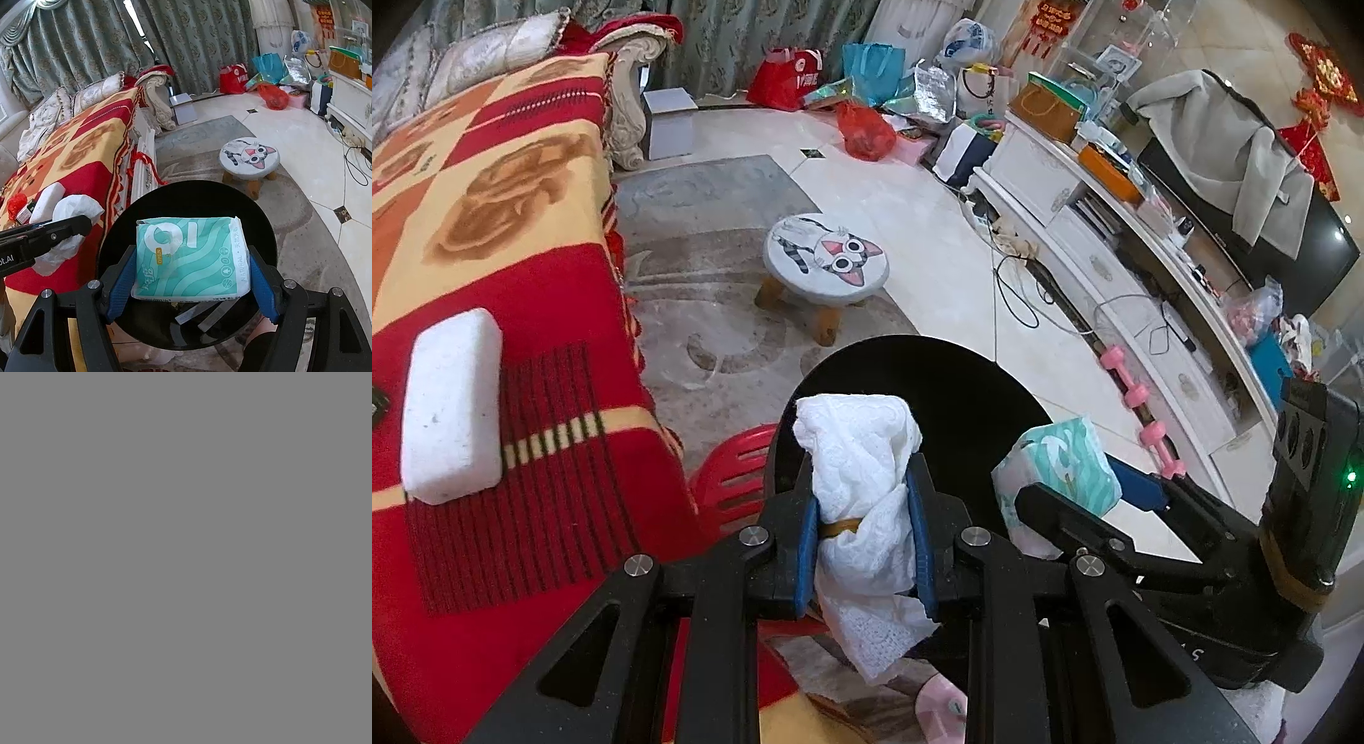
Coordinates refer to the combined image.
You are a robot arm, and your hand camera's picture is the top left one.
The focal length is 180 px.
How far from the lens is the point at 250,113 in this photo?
135.1 cm

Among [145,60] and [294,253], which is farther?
[145,60]

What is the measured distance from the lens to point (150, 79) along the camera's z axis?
1097 mm

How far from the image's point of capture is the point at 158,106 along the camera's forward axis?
126.1 cm

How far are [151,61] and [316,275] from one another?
6.977 feet

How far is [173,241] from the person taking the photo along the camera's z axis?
0.108 metres

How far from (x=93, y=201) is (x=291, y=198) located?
79.5 cm

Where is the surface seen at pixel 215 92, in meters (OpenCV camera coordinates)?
(0.352, -1.148, 1.925)

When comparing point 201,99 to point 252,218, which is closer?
point 252,218

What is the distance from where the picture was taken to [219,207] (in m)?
0.230

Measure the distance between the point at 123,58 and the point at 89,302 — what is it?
6.700 ft

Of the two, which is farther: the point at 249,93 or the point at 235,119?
the point at 249,93

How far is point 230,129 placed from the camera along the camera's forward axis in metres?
1.217

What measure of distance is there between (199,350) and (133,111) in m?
0.940

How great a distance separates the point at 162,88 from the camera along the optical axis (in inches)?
51.05

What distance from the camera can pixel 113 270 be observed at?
0.271 feet

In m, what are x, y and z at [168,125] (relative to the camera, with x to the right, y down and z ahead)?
(-0.140, -0.492, 1.379)
